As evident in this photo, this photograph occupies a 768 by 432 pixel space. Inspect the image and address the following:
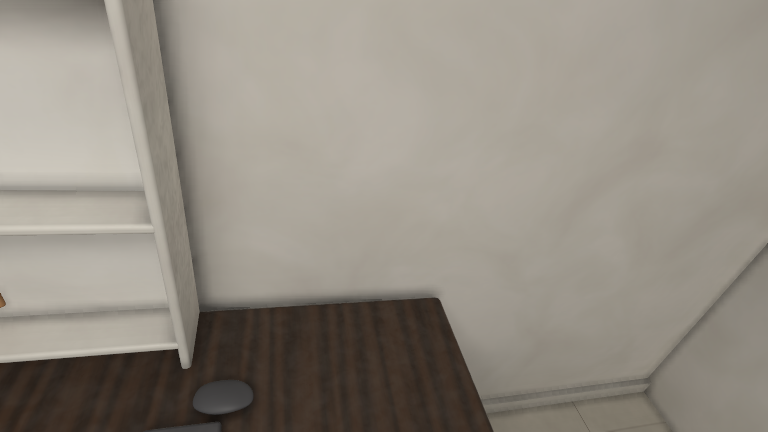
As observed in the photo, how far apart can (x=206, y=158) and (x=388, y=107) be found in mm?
443

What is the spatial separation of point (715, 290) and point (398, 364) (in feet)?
5.103

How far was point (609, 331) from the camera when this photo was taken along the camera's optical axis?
75.15 inches

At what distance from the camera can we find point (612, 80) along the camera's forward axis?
1.114m

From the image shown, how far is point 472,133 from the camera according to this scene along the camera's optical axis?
3.684ft

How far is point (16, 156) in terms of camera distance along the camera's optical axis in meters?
0.819

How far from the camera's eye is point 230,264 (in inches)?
48.03

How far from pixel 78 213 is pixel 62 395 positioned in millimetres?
494

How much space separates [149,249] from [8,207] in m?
0.270

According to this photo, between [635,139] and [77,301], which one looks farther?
[635,139]

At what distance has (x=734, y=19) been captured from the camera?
1.080 m

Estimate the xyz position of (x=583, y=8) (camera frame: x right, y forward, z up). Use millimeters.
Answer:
(452, 980, 470)

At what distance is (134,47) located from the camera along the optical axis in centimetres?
66.3

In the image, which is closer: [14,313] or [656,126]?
[14,313]

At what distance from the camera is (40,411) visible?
98.0cm

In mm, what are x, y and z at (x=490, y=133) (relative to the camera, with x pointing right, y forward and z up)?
(279, 1135, 216)

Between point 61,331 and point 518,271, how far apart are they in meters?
1.334

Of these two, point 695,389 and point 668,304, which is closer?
point 668,304

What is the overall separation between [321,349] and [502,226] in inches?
26.07

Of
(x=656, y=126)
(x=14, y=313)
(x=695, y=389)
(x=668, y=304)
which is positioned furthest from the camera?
(x=695, y=389)

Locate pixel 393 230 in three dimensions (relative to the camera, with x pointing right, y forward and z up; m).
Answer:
(0.028, 1.272, -0.043)

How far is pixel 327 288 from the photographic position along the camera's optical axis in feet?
4.471

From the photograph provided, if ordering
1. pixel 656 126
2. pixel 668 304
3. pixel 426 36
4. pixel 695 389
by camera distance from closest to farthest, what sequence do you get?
1. pixel 426 36
2. pixel 656 126
3. pixel 668 304
4. pixel 695 389
